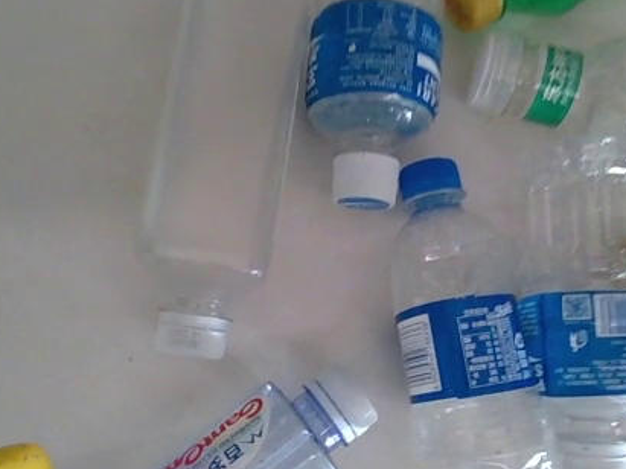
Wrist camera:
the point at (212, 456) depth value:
237 mm.
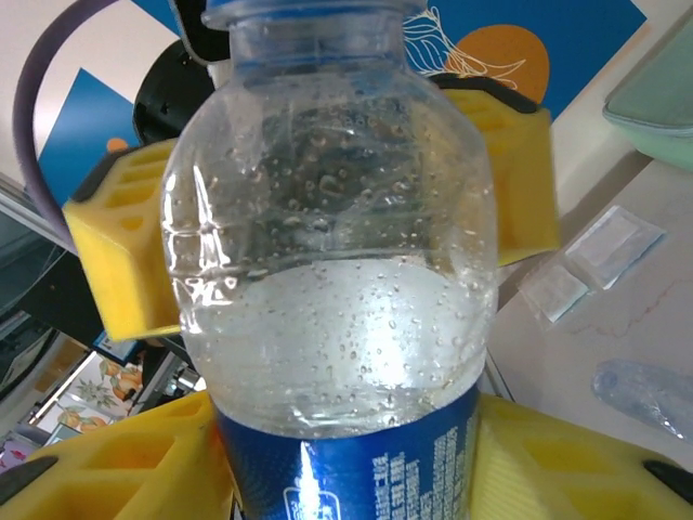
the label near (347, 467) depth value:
63 mm.
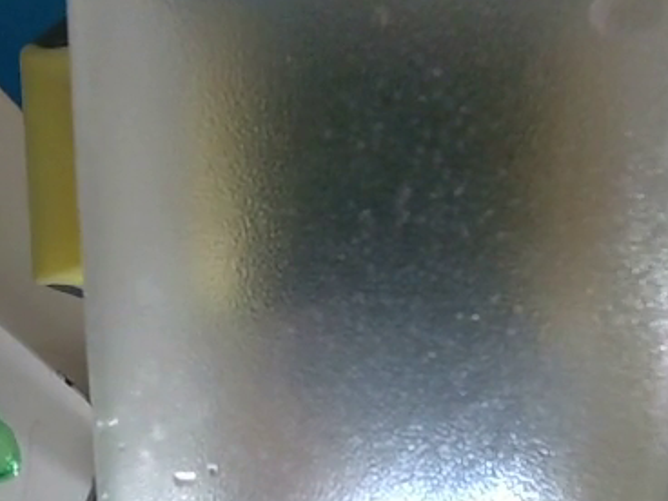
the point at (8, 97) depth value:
652 mm.
